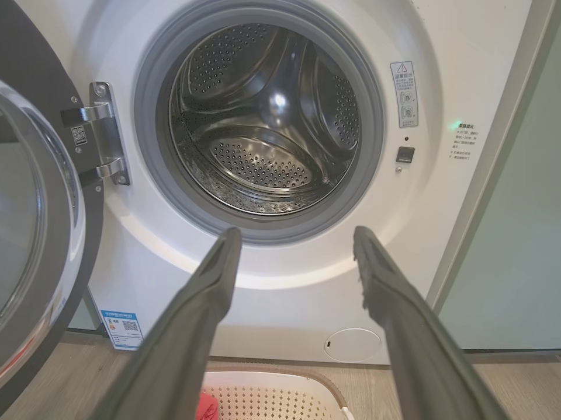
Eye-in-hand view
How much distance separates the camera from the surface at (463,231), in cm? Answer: 43.6 cm
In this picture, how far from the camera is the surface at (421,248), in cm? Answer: 43.8 cm
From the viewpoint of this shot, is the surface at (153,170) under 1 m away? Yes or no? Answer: yes
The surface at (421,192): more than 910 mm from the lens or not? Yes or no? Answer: no
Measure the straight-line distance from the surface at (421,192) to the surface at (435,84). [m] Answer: 0.144 m
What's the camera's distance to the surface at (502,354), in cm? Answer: 64.6 cm
